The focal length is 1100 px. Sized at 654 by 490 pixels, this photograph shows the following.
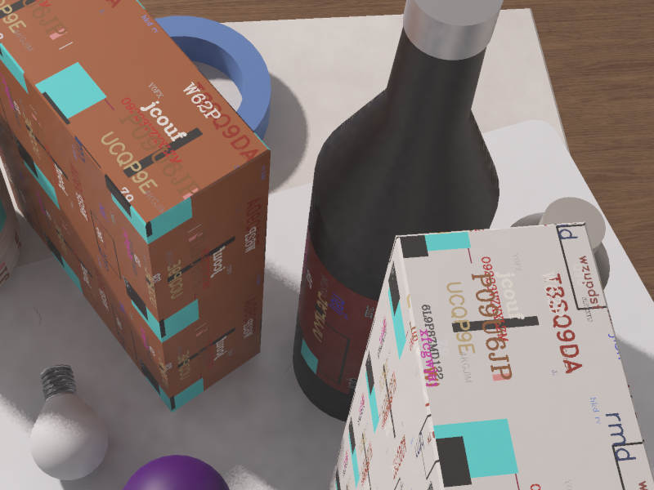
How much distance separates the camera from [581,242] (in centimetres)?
30.6

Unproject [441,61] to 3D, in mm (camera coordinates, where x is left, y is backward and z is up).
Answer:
(-37, -358, 60)

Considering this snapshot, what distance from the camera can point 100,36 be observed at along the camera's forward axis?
1.483 ft

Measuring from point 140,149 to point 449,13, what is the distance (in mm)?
143

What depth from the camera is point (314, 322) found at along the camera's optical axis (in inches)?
20.44

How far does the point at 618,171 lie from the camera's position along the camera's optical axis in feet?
5.297

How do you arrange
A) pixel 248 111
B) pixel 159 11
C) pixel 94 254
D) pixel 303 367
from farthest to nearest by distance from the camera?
pixel 159 11, pixel 248 111, pixel 303 367, pixel 94 254

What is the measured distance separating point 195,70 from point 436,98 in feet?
0.387

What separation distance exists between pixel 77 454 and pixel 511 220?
0.288 metres

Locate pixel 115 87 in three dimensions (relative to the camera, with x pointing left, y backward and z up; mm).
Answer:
(84, -440, 63)

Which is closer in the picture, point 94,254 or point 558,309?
point 558,309

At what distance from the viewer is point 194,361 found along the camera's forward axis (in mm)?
551

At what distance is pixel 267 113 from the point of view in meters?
0.667

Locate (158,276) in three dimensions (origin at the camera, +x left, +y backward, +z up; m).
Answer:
(0.069, -0.451, -0.013)

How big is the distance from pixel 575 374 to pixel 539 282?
27mm

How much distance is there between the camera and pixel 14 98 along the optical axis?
18.91 inches

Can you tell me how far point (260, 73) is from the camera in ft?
2.201

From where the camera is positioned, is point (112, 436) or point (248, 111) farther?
point (248, 111)

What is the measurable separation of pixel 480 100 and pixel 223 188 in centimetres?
31.4

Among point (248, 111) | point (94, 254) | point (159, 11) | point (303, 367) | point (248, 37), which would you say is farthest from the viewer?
point (159, 11)

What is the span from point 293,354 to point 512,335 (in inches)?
12.42

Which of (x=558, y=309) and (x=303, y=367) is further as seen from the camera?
(x=303, y=367)

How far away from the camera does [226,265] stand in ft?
1.601
